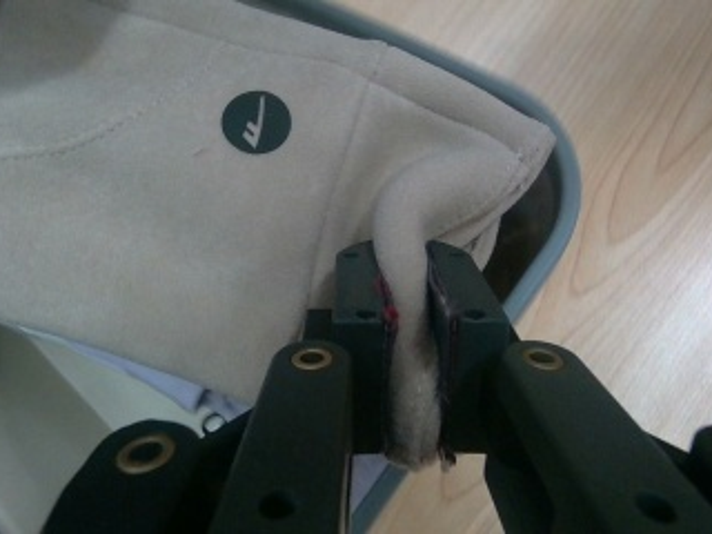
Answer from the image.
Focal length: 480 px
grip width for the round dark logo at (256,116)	19mm
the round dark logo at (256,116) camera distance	131mm
